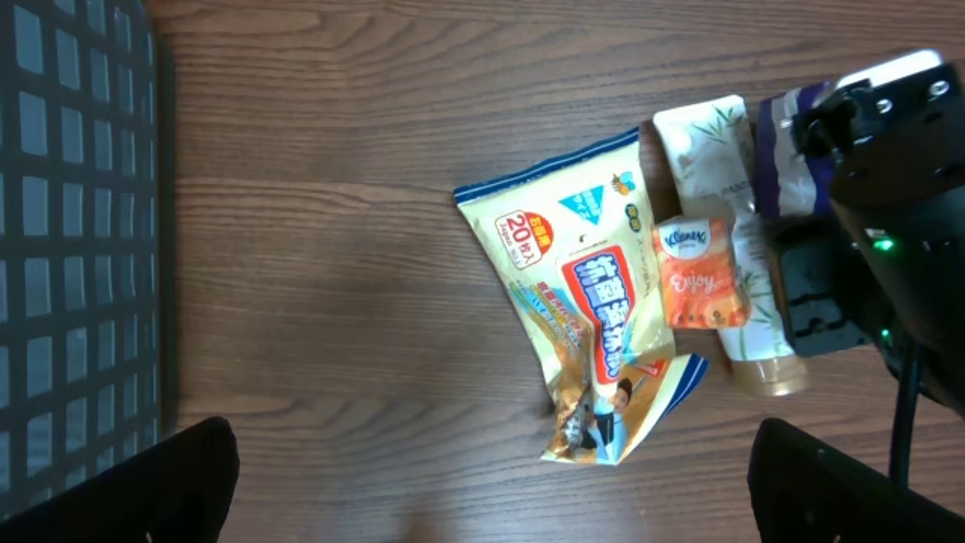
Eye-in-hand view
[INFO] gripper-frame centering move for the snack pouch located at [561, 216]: Right 0.052 meters, then down 0.039 meters
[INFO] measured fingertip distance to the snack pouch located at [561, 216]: 0.250 meters
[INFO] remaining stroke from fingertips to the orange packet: 0.208 meters
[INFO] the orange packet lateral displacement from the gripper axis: Right 0.145 meters
